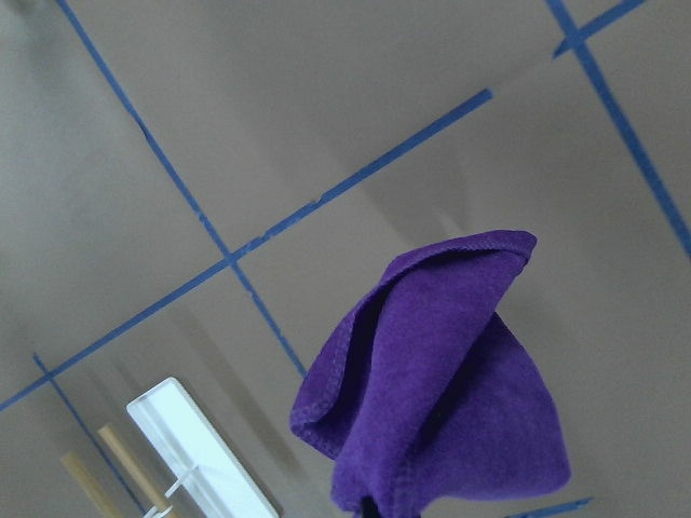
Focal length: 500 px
The distance between the lens and the rack seen at (193, 442) is 673mm.
The distance between the lens and the spot at (222, 254) is 562mm.
The distance between the lens and the spot at (193, 281) is 590mm.
The distance between the lens and the spot at (11, 278) is 708mm.
The distance between the lens and the spot at (12, 214) is 666mm.
The distance between the lens and the spot at (383, 230) is 486mm.
From where the picture was taken, the spot at (114, 317) is about 656mm away.
